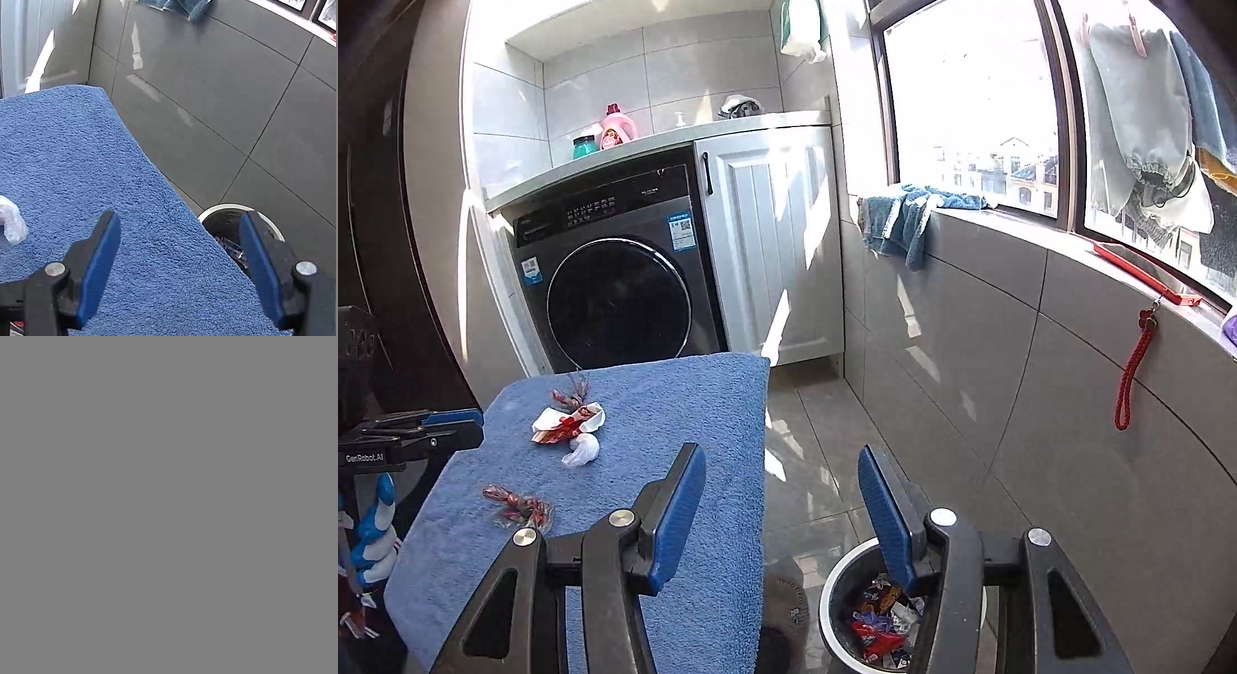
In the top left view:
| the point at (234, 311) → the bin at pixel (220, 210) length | 38.6 cm |
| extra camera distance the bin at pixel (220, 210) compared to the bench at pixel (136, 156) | 24.9 cm |
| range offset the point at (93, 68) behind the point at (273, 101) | 46.4 cm |
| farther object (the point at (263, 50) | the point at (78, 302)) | the point at (263, 50) |
